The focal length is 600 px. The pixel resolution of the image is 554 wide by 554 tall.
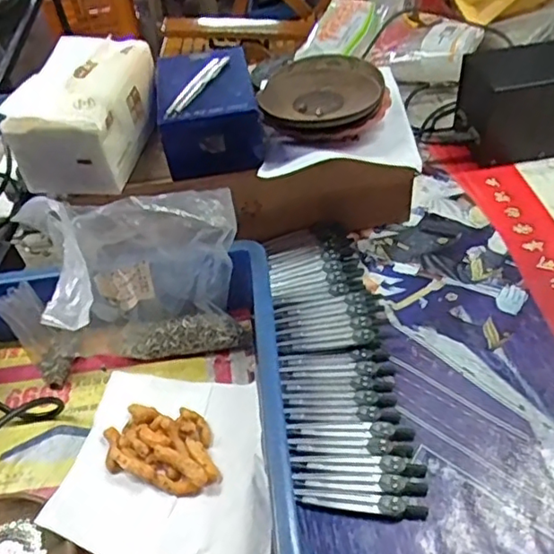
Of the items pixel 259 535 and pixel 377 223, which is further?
pixel 377 223

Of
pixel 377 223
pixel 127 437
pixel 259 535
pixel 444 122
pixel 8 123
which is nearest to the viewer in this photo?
pixel 259 535

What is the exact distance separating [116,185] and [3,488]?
0.268m

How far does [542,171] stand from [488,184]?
0.219 feet

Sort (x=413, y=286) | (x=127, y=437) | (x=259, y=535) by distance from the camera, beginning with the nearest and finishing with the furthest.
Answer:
(x=259, y=535) < (x=127, y=437) < (x=413, y=286)

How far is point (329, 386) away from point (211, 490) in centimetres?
12.7

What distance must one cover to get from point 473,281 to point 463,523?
240 millimetres

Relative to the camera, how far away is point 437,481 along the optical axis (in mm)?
434

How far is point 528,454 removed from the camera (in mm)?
442

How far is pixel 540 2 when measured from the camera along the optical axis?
958 mm

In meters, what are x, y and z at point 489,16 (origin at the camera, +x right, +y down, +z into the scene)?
(0.324, -0.397, 0.919)

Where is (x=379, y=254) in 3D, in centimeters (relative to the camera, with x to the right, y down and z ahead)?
(10.5, -2.3, 61.2)

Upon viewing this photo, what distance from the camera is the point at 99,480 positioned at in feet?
1.480

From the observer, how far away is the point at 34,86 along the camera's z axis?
53.4 centimetres

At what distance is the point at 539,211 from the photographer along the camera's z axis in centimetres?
63.2

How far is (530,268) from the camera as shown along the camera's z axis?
0.580m

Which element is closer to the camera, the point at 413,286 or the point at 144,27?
the point at 413,286

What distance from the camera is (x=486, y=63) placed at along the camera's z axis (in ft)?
2.165

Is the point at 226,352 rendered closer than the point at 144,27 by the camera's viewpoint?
Yes

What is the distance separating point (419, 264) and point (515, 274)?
0.296 ft

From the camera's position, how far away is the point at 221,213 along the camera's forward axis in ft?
1.640

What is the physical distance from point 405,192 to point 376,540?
0.335 metres

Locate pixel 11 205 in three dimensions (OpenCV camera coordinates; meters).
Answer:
(-0.293, -0.078, 0.666)
